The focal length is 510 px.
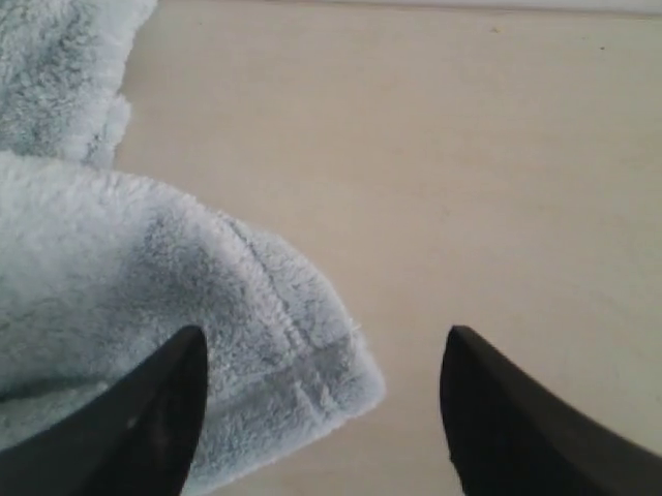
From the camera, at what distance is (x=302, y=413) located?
0.155 m

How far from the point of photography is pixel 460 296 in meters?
0.165

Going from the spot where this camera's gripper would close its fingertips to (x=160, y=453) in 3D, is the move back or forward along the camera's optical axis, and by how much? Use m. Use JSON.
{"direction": "back", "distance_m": 0.034}

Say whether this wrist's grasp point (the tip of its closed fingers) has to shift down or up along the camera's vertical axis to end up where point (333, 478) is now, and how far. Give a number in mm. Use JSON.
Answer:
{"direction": "down", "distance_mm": 45}

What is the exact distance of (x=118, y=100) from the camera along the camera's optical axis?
0.198 metres

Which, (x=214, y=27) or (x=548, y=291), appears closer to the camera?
(x=548, y=291)

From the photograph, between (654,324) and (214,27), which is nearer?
(654,324)

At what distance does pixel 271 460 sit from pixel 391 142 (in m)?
0.111

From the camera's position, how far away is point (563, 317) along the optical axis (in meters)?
0.159

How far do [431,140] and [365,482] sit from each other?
0.113 meters

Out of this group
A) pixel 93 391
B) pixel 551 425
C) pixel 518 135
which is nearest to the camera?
pixel 551 425

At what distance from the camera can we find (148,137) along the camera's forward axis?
7.61 inches

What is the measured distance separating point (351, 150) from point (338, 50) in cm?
4.1

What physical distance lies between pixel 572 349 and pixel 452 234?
0.050 meters

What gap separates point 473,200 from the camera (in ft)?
0.564

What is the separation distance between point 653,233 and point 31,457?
17.2cm

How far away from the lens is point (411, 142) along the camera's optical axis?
180 millimetres

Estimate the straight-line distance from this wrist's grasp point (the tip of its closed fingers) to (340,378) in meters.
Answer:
0.041

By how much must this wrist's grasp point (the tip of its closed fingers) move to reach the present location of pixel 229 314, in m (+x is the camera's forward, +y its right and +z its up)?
(0.037, -0.030, 0.004)

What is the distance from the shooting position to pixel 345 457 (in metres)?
0.157

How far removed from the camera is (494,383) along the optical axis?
90 mm

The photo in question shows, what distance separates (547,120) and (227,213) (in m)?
0.116

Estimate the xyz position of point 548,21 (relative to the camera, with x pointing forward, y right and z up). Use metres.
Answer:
(0.185, 0.079, 0.073)

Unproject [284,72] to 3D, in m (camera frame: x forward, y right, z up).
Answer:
(0.193, -0.017, 0.058)

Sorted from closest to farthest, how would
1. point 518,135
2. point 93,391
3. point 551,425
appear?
point 551,425, point 93,391, point 518,135

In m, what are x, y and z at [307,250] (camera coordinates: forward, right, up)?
(0.175, -0.007, -0.009)
